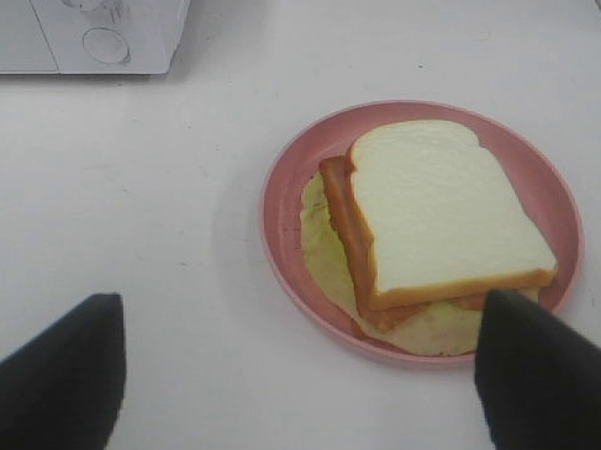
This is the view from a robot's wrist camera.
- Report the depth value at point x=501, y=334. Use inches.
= 4.4
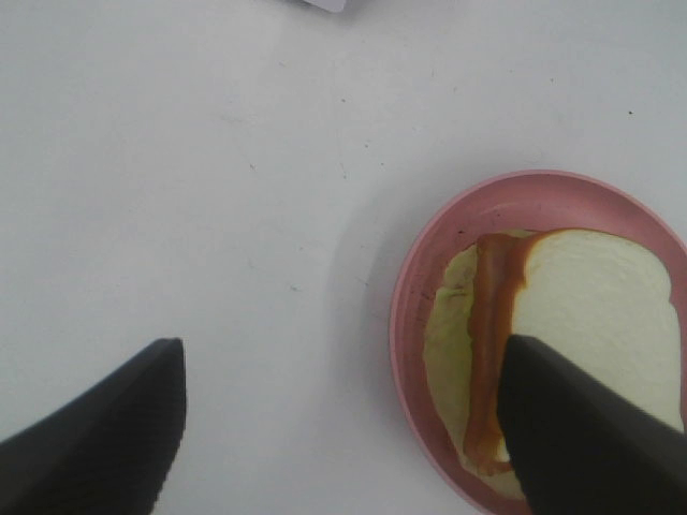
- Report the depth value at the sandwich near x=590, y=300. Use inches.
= 11.8
